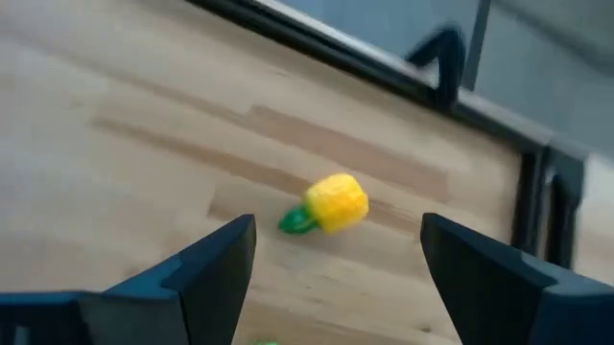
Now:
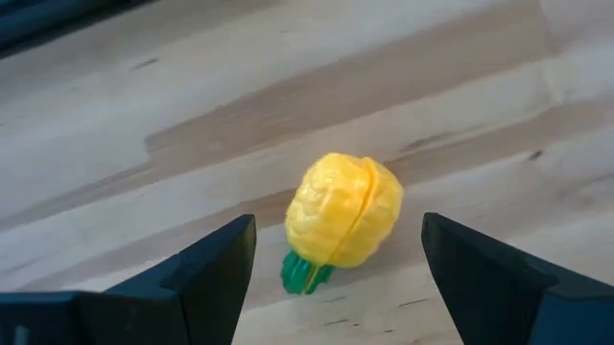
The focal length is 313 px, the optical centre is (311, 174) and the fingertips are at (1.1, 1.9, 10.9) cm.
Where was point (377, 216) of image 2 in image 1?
[352, 214]
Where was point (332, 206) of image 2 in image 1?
[339, 196]
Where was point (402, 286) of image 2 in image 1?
[328, 266]
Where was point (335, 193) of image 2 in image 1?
[343, 192]
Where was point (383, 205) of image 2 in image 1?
[358, 211]
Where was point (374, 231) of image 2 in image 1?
[344, 221]
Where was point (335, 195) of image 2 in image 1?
[343, 192]
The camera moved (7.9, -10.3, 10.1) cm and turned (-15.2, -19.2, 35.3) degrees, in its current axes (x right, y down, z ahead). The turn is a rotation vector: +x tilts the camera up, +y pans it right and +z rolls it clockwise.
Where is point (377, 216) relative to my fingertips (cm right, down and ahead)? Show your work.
In image 1: (352, 214)
Lens distortion: small
Corrected for the turn = (352, 214) rotated by (15.2, 19.2, -35.3) degrees = (454, 65)
Disparity in y = 65 - 216 = -151 px
Pixels from centre = 65 - 174 = -109 px
Depth = (focal length × move down - pixels from centre × move ahead) / disparity = (313 × (-10.3) - (-109) × 10.1) / (-151) = (-3223.9 - (-1100.9)) / (-151) = -2123 / (-151) = 14.1 cm
Right of the camera = (x - centre x) × depth / focal length = (377 - 311) × 14.1 / 313 = 3.0 cm
Down from the camera = (y - centre y) × depth / focal length = (216 - 174) × 14.1 / 313 = 1.9 cm
From the fingertips = (right, down, depth) - fingertips = (3.0, 1.9, 14.1) - (1.1, 1.9, 10.9) = (1.9, 0.0, 3.2) cm
Is that point where the fingertips would close? no
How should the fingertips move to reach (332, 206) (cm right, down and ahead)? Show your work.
In image 1: (339, 196)
Lens distortion: small
Corrected for the turn = (339, 196) rotated by (15.2, 19.2, -35.3) degrees = (430, 58)
Disparity in y = 58 - 206 = -148 px
Pixels from centre = 58 - 174 = -116 px
Depth = (focal length × move down - pixels from centre × move ahead) / disparity = (313 × (-10.3) - (-116) × 10.1) / (-148) = (-3223.9 - (-1171.6)) / (-148) = -2052.3 / (-148) = 13.9 cm
Right of the camera = (x - centre x) × depth / focal length = (332 - 311) × 13.9 / 313 = 0.9 cm
Down from the camera = (y - centre y) × depth / focal length = (206 - 174) × 13.9 / 313 = 1.4 cm
From the fingertips = (right, down, depth) - fingertips = (0.9, 1.4, 13.9) - (1.1, 1.9, 10.9) = (-0.2, -0.5, 3.0) cm
Is that point where the fingertips would close? no
